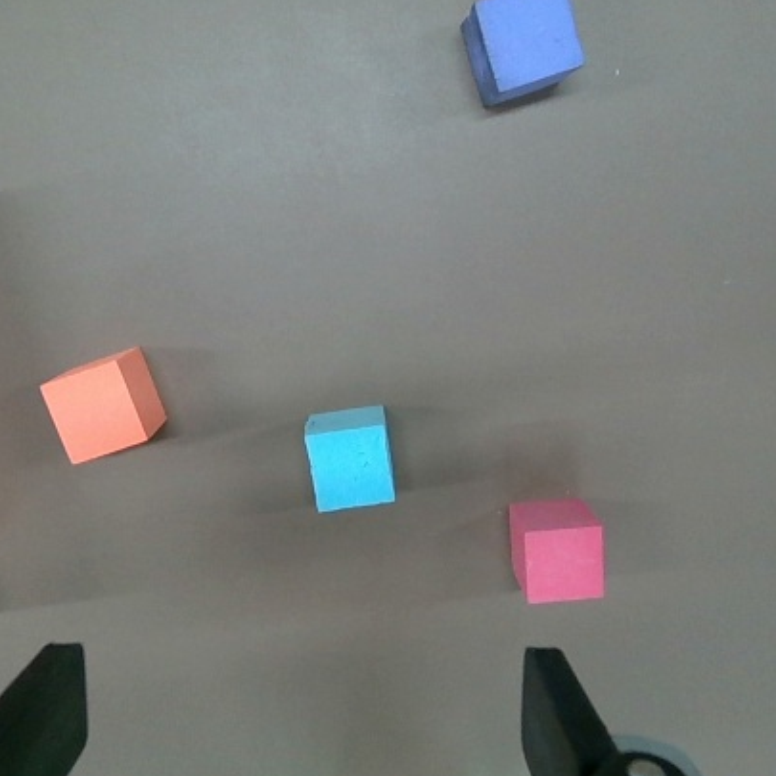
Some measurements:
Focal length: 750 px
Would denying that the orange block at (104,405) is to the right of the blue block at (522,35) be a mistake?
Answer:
No.
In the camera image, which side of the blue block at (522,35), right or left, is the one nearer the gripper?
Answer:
Left.
